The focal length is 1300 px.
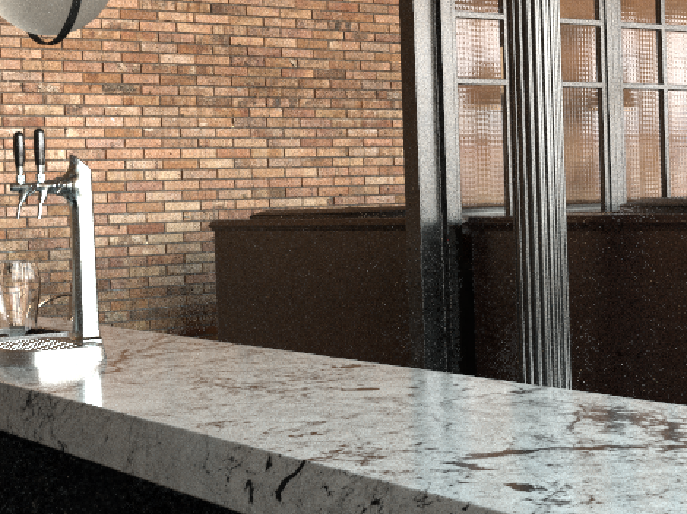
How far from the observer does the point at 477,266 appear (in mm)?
5733

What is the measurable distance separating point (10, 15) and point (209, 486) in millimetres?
1582

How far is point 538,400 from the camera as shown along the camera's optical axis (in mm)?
2185

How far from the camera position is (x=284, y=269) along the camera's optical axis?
22.8 ft

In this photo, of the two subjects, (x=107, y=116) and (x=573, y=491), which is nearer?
(x=573, y=491)

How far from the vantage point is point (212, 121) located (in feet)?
29.4

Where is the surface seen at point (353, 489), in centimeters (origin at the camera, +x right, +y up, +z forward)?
(1, -29, 164)

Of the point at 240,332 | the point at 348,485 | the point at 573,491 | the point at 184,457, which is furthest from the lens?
the point at 240,332

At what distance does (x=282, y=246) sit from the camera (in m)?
6.95

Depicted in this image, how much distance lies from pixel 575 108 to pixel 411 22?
1087 mm

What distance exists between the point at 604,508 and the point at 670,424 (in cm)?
55

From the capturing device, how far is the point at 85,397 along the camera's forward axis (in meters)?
2.33

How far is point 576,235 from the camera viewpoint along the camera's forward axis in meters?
5.26

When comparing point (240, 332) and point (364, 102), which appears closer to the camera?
point (240, 332)

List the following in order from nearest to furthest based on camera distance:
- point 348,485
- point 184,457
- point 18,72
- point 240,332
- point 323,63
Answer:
point 348,485, point 184,457, point 240,332, point 18,72, point 323,63

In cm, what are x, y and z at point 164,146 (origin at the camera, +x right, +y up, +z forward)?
(-122, 75, 874)

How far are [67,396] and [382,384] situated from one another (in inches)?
22.8

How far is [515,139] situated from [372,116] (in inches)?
190

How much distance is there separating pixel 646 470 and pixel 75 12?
1920mm

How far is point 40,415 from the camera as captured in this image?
2429 millimetres

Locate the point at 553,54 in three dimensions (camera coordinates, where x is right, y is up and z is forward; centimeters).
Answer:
(79, 77, 499)

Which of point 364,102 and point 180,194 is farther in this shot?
point 364,102

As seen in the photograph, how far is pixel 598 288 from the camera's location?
518cm
